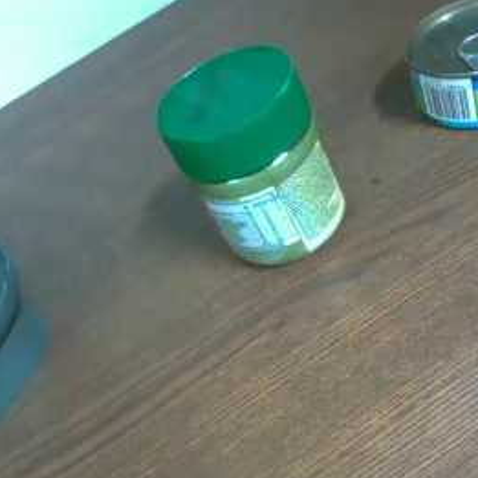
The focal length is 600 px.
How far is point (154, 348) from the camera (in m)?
0.296
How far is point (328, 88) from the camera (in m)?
0.386
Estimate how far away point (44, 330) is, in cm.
33.2
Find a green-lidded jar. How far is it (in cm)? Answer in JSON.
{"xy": [237, 123], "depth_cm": 24.0}
